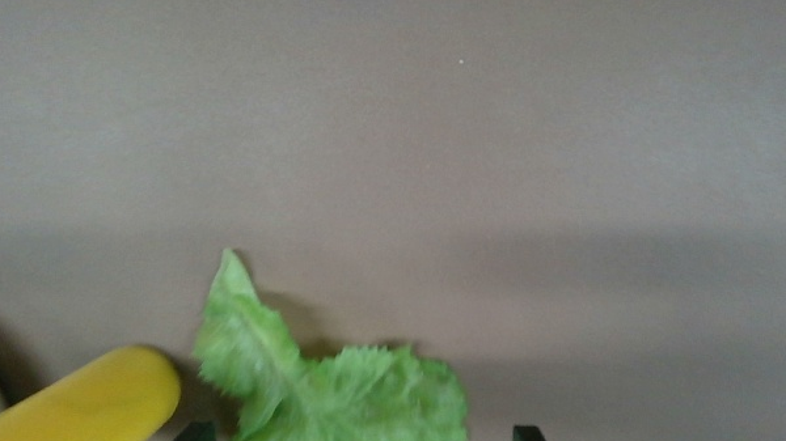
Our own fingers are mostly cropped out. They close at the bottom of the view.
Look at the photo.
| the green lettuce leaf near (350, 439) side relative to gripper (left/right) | Left |
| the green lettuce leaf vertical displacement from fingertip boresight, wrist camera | Down 49 millimeters |
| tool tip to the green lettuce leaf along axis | 94 millimeters |
